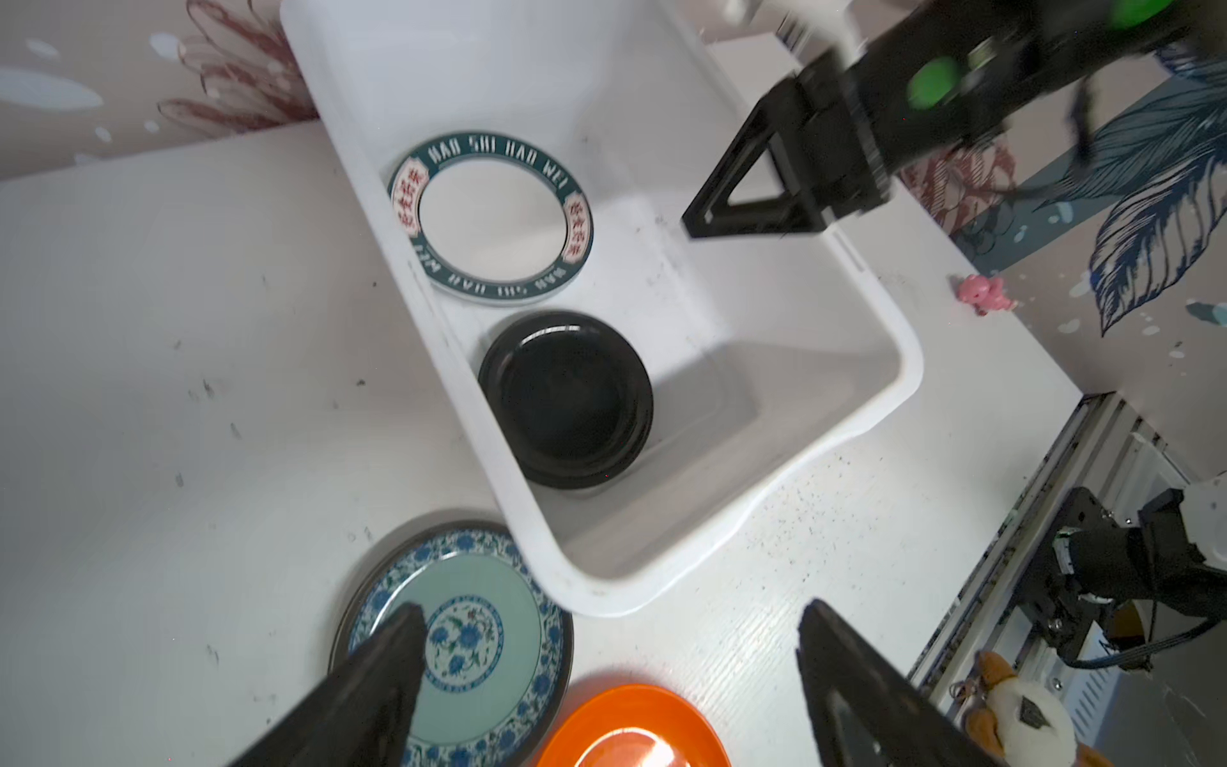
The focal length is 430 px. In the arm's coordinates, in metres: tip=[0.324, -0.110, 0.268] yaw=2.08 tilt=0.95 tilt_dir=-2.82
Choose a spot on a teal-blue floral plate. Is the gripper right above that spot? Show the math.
Teal-blue floral plate: at (465, 638)
Going straight down, the gripper lands at: (517, 608)
Error right in the picture ≈ -0.033 m
Error up in the picture ≈ -0.017 m
Picture right, in the arm's axes = (cos(yaw), sin(yaw)) = (cos(2.08), sin(2.08)) = (-0.487, 0.873)
Picture up, in the arm's axes = (-sin(yaw), cos(yaw)) = (-0.873, -0.487)
Move = error right * picture right + error up * picture up = -0.033 * (-0.487, 0.873) + (-0.017) * (-0.873, -0.487) = (0.031, -0.021) m
New position = tip + move = (0.324, -0.110) + (0.031, -0.021) = (0.355, -0.131) m
Distance to move = sqrt(0.031^2 + (-0.021)^2) = 0.037 m
Lined up (within 0.02 m)? 0.037 >= 0.02, so no
